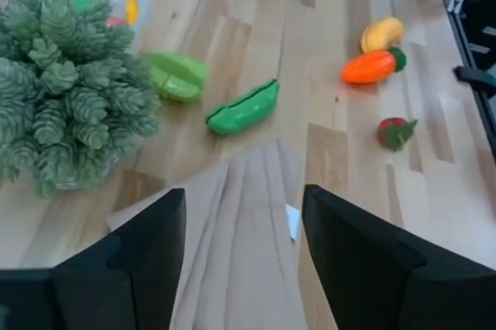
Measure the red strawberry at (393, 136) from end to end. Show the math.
Physical span ≈ 3.5 cm
Edge pixels: (389, 148), (400, 118)
Span in the image = sqrt((400 - 389)^2 + (148 - 118)^2) = 32 px
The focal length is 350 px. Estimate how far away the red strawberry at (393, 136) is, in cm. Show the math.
Depth = focal length * physical span / span in the image = 350 * 3.5 / 32 = 38.3 cm
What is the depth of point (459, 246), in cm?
33.4
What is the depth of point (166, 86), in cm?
34.7
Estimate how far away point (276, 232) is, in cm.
29.1
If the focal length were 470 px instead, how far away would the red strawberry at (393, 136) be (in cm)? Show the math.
Depth = focal length * physical span / span in the image = 470 * 3.5 / 32 = 51.4 cm
